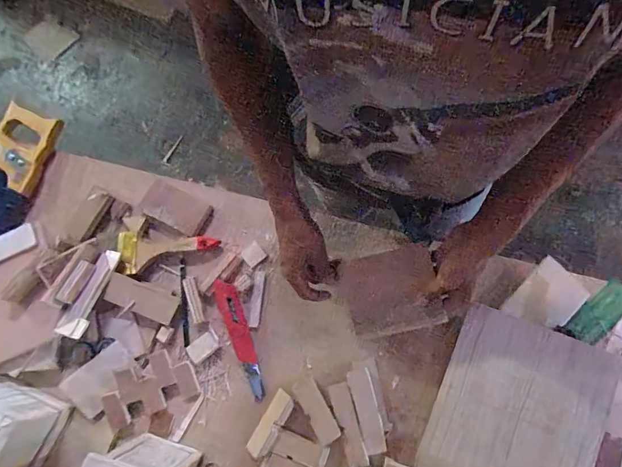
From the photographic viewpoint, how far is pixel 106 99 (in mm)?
1692

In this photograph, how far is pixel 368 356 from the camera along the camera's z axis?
0.593 m

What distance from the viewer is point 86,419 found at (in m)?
0.602

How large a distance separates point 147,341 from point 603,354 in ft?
2.144

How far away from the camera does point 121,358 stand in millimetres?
615

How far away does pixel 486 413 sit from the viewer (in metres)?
0.525

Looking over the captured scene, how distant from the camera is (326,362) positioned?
0.595 m

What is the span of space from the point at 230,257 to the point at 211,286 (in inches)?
2.08

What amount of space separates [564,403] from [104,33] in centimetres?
208.3

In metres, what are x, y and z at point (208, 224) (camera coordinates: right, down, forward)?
(-0.164, -0.014, 0.657)

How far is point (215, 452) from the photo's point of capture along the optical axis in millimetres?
587

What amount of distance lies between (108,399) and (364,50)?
0.594 meters

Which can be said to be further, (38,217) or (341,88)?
(38,217)

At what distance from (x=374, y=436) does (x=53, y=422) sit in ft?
1.497

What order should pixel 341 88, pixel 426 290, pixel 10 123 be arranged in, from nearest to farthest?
pixel 341 88
pixel 426 290
pixel 10 123

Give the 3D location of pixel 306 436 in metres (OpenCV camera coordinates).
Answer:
(-0.005, 0.291, 0.569)

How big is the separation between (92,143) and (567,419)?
5.663ft

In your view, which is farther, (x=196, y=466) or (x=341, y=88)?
(x=196, y=466)

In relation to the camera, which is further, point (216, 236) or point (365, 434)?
point (216, 236)

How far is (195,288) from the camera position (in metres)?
0.633

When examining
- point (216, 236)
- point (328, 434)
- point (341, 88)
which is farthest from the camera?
point (216, 236)

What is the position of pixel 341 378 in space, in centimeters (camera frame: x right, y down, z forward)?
(4.7, 21.6, 58.7)

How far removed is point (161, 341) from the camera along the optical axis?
618 mm
